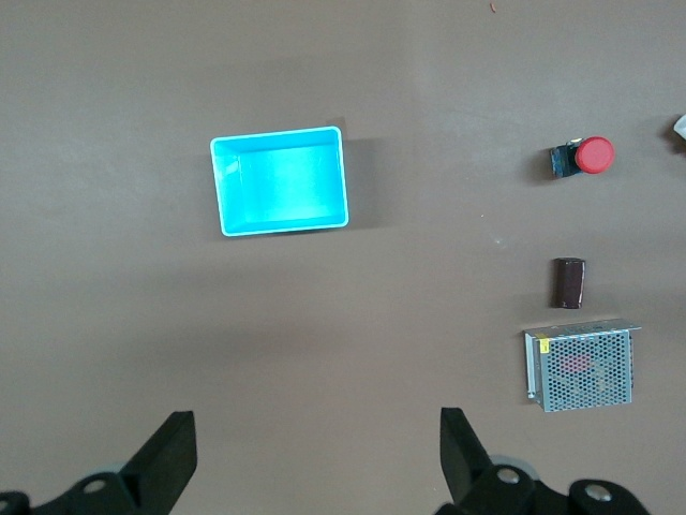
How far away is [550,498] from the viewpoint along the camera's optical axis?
10.3 centimetres

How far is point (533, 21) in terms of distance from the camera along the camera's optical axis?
0.49m

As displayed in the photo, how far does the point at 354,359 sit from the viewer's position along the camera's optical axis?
0.56 m

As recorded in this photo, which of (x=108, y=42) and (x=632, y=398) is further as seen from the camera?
(x=632, y=398)

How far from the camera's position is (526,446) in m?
0.57

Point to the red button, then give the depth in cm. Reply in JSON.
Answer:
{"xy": [588, 157], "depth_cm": 43.8}

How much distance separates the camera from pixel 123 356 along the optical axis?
57.3cm

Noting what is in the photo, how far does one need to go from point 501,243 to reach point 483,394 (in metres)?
0.21

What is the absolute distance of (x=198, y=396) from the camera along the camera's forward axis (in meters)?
0.58

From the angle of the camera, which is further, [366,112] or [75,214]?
[75,214]

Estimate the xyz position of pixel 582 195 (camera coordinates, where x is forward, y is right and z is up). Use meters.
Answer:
(0.516, 0.295, 0.083)

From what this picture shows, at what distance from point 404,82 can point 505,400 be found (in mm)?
436

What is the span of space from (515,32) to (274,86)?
0.964 ft

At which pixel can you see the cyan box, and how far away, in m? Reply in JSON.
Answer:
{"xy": [281, 180], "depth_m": 0.527}

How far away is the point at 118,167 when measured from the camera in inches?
20.91

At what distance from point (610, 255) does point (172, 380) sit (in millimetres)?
607

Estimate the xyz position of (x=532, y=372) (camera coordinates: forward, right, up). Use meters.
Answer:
(0.542, 0.244, -0.145)

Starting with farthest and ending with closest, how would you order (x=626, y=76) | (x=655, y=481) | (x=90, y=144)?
(x=655, y=481) → (x=90, y=144) → (x=626, y=76)

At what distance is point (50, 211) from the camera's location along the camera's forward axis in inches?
21.41
